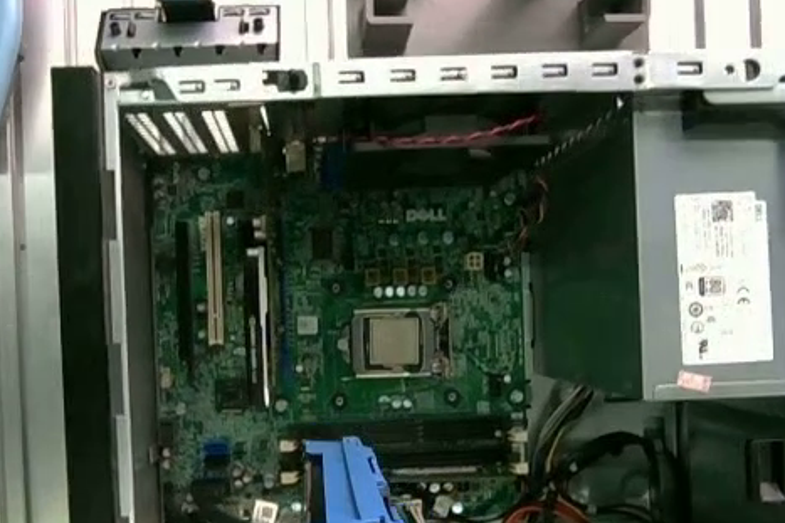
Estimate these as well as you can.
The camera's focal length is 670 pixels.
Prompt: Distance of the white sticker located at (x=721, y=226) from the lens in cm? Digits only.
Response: 30

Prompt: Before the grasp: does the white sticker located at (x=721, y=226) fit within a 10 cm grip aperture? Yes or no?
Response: yes

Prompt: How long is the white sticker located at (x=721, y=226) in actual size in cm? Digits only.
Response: 8

